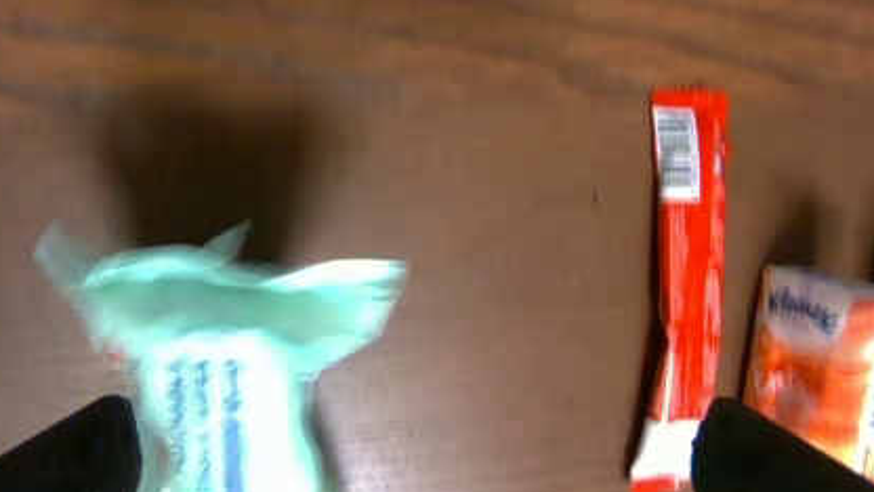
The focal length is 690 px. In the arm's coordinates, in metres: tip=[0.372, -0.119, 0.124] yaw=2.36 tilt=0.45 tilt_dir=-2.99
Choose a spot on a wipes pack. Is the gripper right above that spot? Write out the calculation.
Wipes pack: pixel (225, 331)
Where the gripper would land: (295, 258)
Offset right in the picture ≈ -0.023 m
Offset up in the picture ≈ 0.004 m
Picture right, in the arm's axes = (cos(yaw), sin(yaw)) = (cos(2.36), sin(2.36)) = (-0.710, 0.704)
Picture up, in the arm's axes = (-sin(yaw), cos(yaw)) = (-0.704, -0.710)
Move = offset right × picture right + offset up × picture up = -0.023 × (-0.710, 0.704) + 0.004 × (-0.704, -0.710) = (0.014, -0.019) m
Goal = tip + move = (0.372, -0.119) + (0.014, -0.019) = (0.386, -0.138) m
Distance to move = √(0.014² + (-0.019)²) = 0.024 m
Lined up (within 0.02 m)? 0.024 ≥ 0.02, so no
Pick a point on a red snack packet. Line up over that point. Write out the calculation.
Red snack packet: pixel (688, 110)
Where the gripper would land: (295, 258)
Offset right in the picture ≈ 0.142 m
Offset up in the picture ≈ 0.050 m
Picture right, in the arm's axes = (cos(yaw), sin(yaw)) = (cos(2.36), sin(2.36)) = (-0.710, 0.704)
Picture up, in the arm's axes = (-sin(yaw), cos(yaw)) = (-0.704, -0.710)
Move = offset right × picture right + offset up × picture up = 0.142 × (-0.710, 0.704) + 0.050 × (-0.704, -0.710) = (-0.136, 0.064) m
Goal = tip + move = (0.372, -0.119) + (-0.136, 0.064) = (0.236, -0.055) m
Distance to move = √((-0.136)² + 0.064²) = 0.150 m
Already lined up (within 0.02 m)? 0.150 ≥ 0.02, so no
